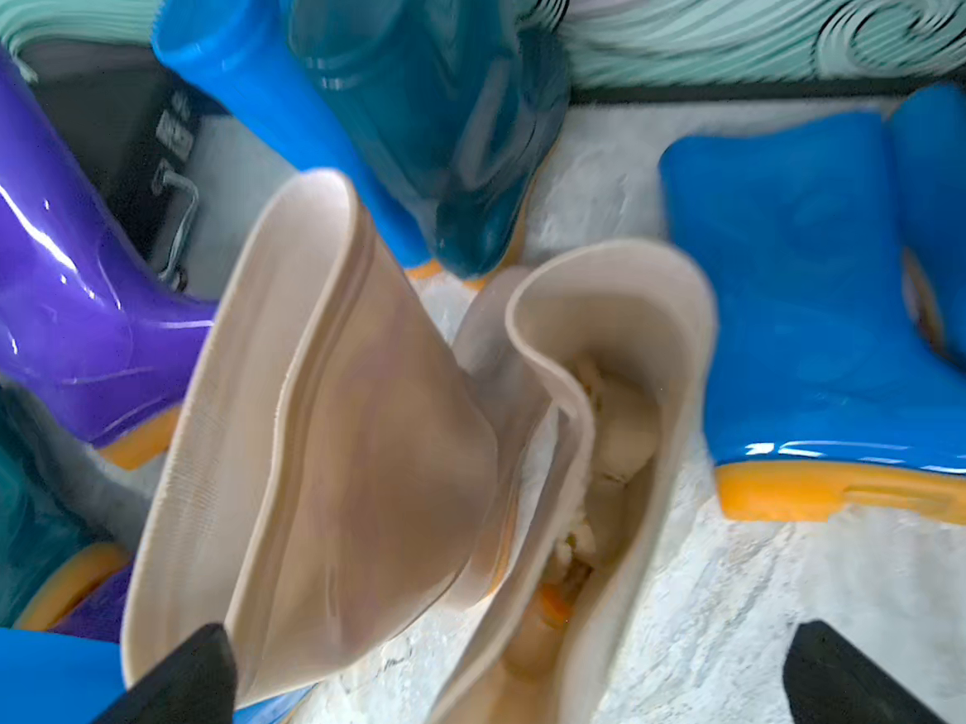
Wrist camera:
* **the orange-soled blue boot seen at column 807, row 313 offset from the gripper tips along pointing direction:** 27.5 centimetres.
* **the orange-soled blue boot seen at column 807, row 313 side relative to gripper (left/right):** Right.
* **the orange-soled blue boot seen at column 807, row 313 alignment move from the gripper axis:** Right by 20.2 centimetres, down by 6.1 centimetres.
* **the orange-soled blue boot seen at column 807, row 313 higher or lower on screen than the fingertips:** Higher.
